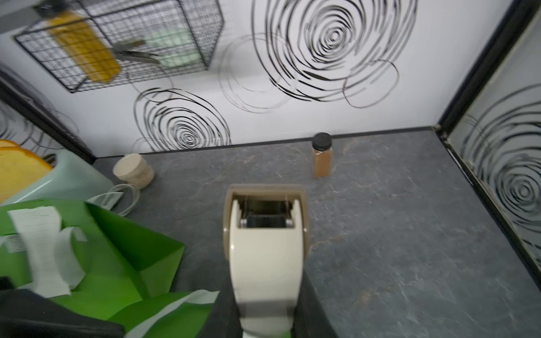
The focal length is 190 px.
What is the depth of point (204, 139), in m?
0.648
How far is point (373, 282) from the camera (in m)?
0.332
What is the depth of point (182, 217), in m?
0.488
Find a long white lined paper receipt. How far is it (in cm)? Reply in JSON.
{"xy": [46, 277], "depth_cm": 27.9}
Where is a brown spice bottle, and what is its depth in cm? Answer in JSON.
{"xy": [322, 140], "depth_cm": 41.0}
